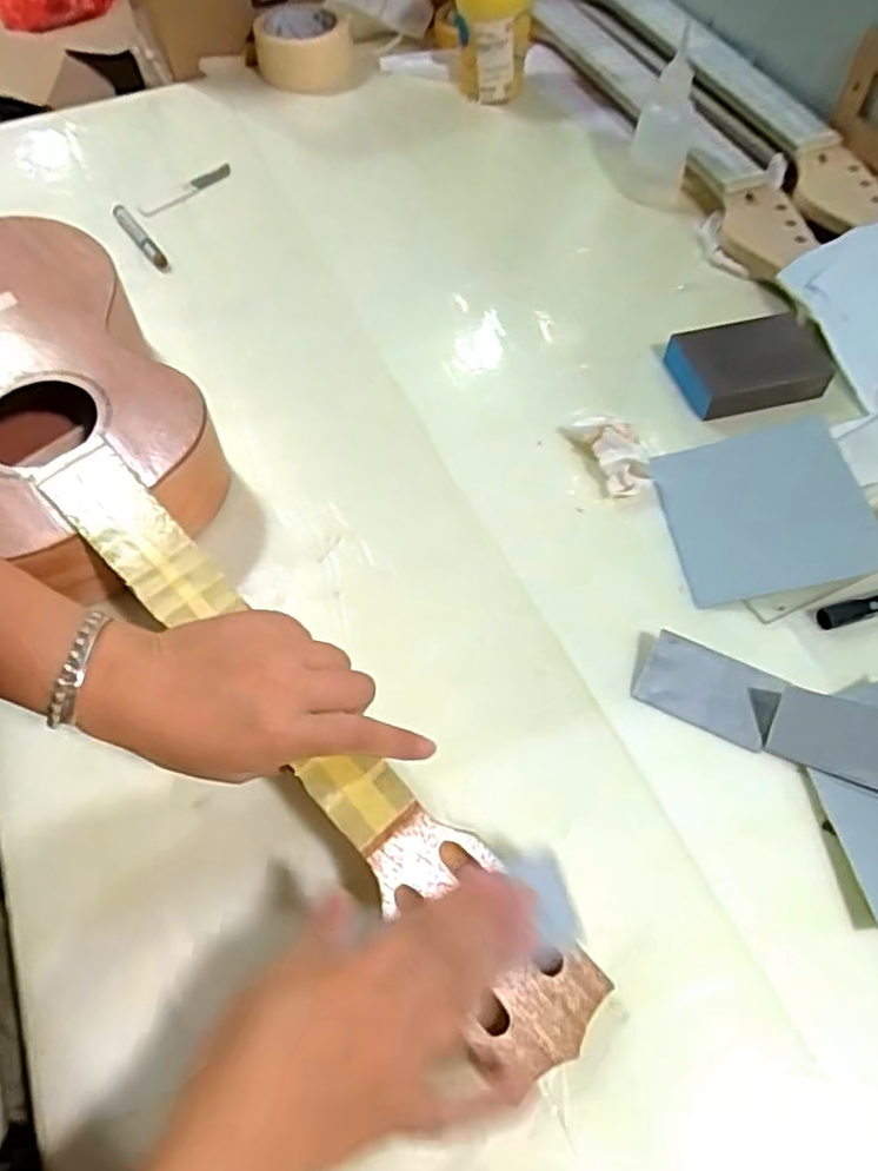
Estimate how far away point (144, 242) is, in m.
0.660
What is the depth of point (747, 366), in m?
0.538
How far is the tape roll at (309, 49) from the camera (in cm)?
80.6
